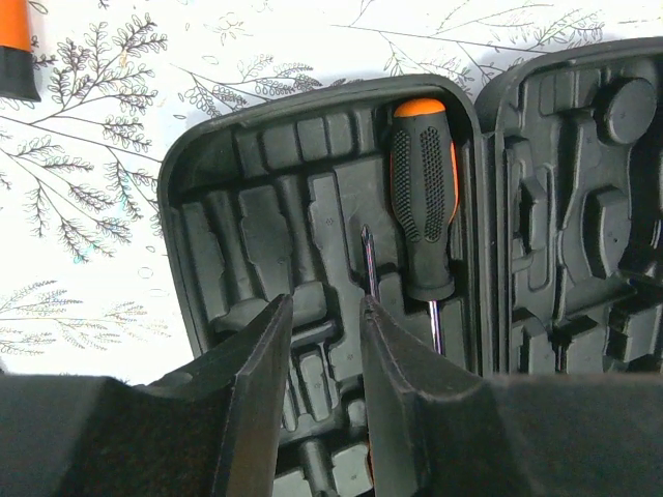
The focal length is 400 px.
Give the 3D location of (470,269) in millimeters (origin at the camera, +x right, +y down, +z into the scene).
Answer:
(70, 8, 205)

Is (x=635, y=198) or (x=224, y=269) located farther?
(x=635, y=198)

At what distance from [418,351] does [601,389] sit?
0.060 meters

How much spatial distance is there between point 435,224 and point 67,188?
0.518ft

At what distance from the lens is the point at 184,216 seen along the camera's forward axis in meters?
0.157

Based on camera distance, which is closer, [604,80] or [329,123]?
[329,123]

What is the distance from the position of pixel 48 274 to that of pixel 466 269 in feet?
0.634

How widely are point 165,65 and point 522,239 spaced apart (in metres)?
0.195

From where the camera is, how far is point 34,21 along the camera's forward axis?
0.145 m

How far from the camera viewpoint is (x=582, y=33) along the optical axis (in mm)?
221

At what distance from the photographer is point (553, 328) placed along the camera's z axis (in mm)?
265

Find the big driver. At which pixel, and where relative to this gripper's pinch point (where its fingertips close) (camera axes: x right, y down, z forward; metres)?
(423, 202), offset (0.043, -0.042, 0.031)

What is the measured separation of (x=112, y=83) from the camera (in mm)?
158

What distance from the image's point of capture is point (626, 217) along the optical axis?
0.802ft

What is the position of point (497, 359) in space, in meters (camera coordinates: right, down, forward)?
(0.094, 0.060, 0.230)

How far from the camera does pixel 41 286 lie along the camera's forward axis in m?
0.171

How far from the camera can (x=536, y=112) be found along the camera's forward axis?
21.7 cm

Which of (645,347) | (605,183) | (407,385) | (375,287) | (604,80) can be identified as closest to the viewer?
(407,385)
